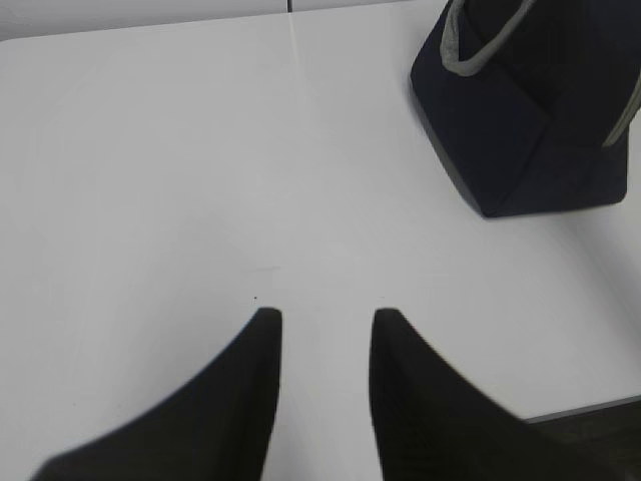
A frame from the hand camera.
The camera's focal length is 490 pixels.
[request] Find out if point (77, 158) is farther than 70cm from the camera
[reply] no
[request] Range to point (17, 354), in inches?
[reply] I'd say 14.9in.
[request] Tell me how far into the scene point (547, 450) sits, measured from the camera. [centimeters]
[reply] It's about 6.4cm away.
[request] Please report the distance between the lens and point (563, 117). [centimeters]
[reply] It's roughly 38.3cm from the lens.
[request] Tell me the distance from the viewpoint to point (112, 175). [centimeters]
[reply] Maybe 50.3cm.
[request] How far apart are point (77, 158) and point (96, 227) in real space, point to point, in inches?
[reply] I get 4.2in.
